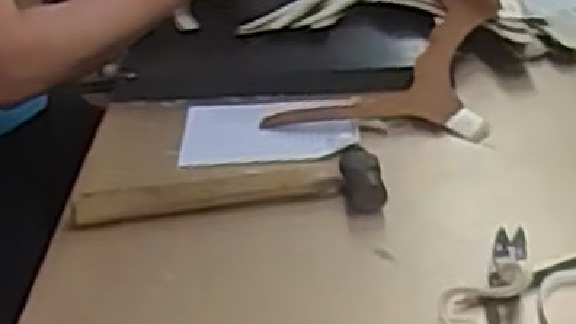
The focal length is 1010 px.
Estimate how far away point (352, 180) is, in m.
0.718
